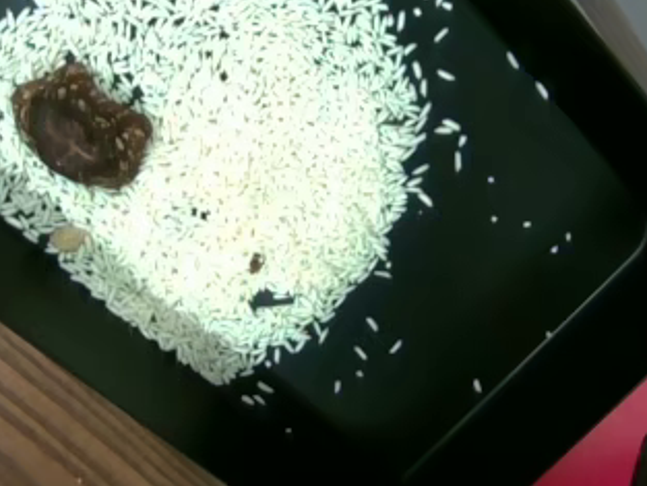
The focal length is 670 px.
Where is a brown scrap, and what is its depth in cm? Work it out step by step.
Location: (87, 135)
Opposite edges: (48, 167), (108, 95)
Size in pixels = sqrt((108 - 48)**2 + (167 - 95)**2) = 94 px
Real size ~ 3.0 cm
Distance from the camera = focal length * real size / size in pixels = 670 * 3.0 / 94 = 21.4 cm
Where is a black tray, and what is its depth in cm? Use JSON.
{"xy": [542, 311], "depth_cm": 27.0}
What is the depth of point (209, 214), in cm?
23.8
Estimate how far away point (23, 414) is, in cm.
25.5
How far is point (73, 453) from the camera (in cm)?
26.2
